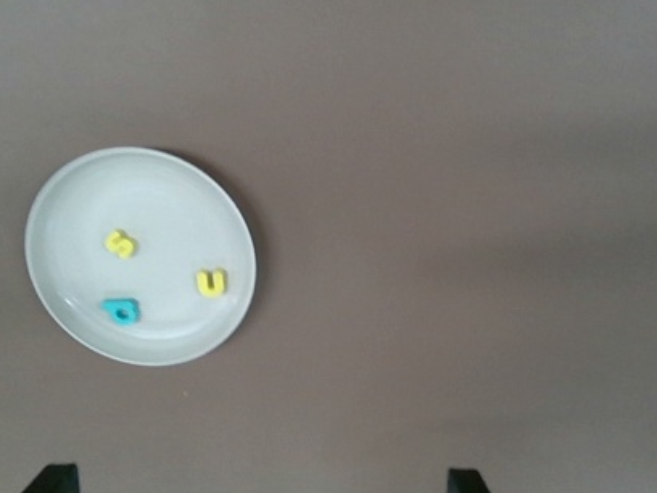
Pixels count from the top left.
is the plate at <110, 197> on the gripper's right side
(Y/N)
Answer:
N
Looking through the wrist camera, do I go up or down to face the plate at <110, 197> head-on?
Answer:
up
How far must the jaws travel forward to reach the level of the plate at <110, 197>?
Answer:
15.0 inches
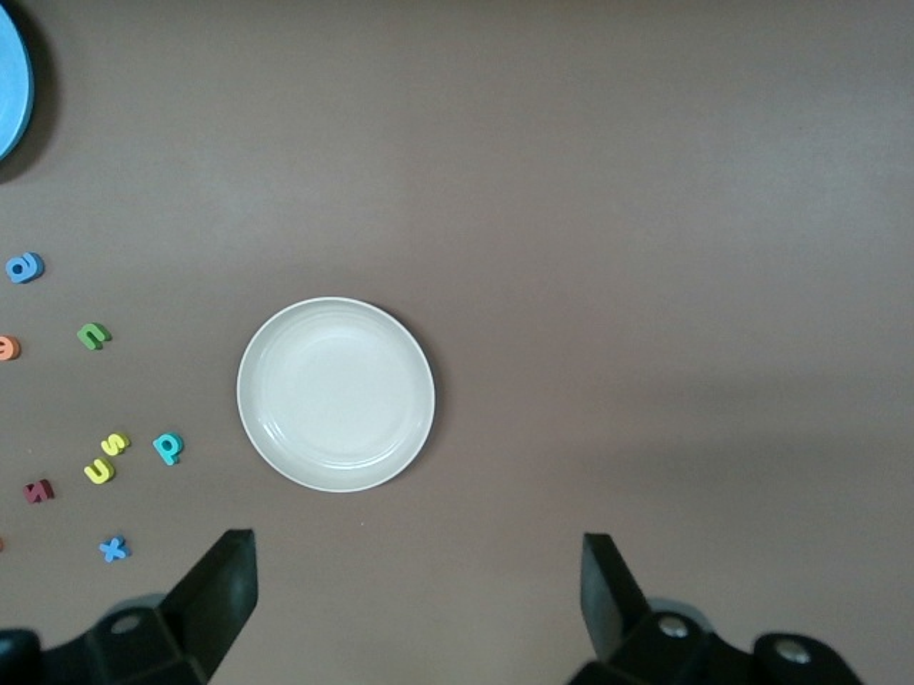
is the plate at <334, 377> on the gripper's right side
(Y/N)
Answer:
N
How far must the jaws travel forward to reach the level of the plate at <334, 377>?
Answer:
15.8 inches
